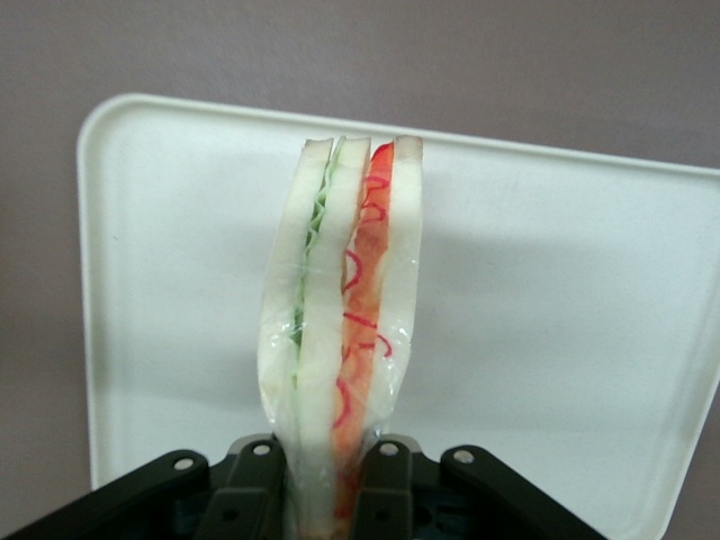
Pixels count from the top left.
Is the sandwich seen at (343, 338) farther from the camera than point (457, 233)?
no
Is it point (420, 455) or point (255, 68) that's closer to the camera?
point (420, 455)
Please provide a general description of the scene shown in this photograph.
A black two-jawed gripper holds a wrapped sandwich with visible green and red fillings. Behind it is a pale, rectangular tray with rounded corners, resting on a plain greyish-brown surface.
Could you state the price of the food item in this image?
The price cannot be determined from the photograph.
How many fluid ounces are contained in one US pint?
16 US fluid ounces.
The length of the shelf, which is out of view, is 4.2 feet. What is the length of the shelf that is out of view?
The stated length of the shelf is 4.2 feet.
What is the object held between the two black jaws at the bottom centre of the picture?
It is a sandwich in clear plastic wrapping.
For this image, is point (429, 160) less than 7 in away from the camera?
no
